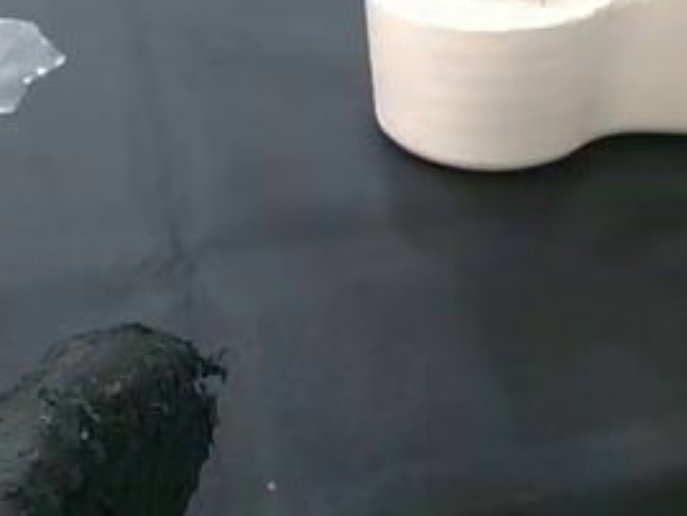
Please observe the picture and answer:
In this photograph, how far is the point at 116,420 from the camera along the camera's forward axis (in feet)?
0.270

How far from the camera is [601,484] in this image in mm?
150

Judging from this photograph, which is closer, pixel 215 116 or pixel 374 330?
pixel 374 330

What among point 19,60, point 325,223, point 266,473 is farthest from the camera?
point 19,60

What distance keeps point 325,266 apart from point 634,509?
2.79 inches

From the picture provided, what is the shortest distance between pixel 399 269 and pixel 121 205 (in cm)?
5.7

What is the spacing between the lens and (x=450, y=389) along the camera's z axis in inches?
6.48

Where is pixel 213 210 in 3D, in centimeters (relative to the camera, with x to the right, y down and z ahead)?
(-2.5, -0.9, 20.4)

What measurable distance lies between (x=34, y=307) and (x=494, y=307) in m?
0.079

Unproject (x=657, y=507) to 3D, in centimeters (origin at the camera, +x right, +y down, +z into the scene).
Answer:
(4.6, 3.6, 14.7)

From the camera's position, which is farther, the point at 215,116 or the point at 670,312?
the point at 215,116

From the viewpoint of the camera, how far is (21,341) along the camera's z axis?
0.575 ft

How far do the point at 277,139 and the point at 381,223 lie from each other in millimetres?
38

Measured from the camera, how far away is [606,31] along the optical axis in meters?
0.192

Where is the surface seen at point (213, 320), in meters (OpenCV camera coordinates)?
(-0.022, 0.011, 0.178)

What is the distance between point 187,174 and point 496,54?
0.221 ft

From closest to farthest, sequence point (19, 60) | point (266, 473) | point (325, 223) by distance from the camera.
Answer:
1. point (266, 473)
2. point (325, 223)
3. point (19, 60)

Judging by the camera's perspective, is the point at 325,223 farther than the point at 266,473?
Yes

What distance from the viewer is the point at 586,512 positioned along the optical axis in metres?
0.147

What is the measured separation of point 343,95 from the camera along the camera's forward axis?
23.9 cm

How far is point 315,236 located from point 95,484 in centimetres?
12.2

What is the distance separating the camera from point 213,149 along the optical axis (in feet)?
0.729

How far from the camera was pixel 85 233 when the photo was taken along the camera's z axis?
0.650 feet
